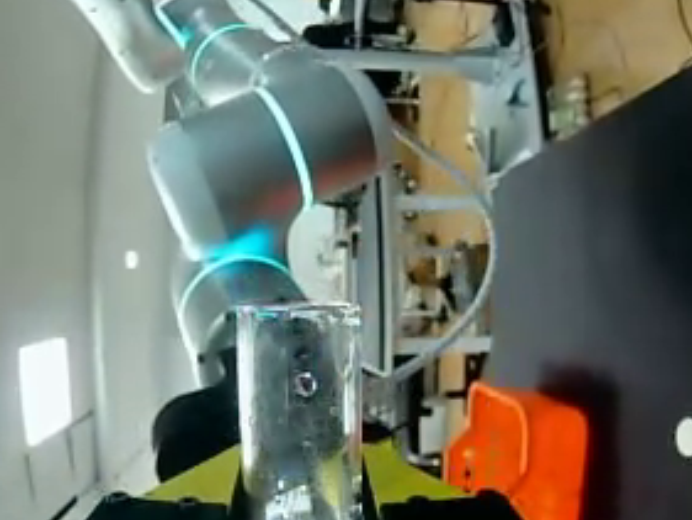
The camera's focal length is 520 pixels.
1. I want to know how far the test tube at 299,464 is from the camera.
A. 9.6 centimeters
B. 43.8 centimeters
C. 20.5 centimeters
A
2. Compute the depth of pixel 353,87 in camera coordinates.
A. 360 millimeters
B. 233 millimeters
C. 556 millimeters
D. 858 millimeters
A
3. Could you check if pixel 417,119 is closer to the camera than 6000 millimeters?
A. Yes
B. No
A
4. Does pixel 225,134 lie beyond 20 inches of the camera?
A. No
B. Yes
A
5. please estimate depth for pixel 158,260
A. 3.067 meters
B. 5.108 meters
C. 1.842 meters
B
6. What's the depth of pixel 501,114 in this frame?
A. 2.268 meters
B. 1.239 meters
A
